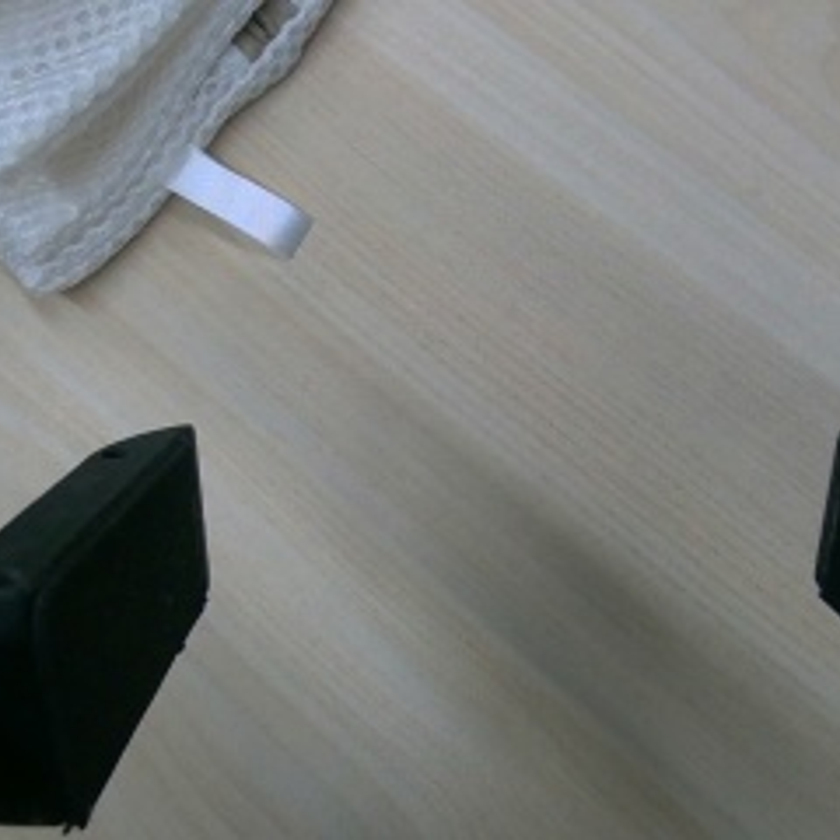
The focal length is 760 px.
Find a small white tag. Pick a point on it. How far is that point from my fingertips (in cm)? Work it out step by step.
Where the fingertips would meet: at (506, 463), depth: about 11.2 cm
Small white tag: at (208, 183), depth: about 16.4 cm
Forward = object depth - fingertip depth = 16.4 - 11.2 = 5.2 cm
Right of the fingertips: about -6.0 cm
Down from the fingertips: about -5.8 cm
Distance = sqrt(forward^2 + right^2 + down^2) = sqrt(5.2^2 + (-6.0)^2 + (-5.8)^2) = 9.8 cm
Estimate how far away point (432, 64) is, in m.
0.166
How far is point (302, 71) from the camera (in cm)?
16.9
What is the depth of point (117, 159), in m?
0.158
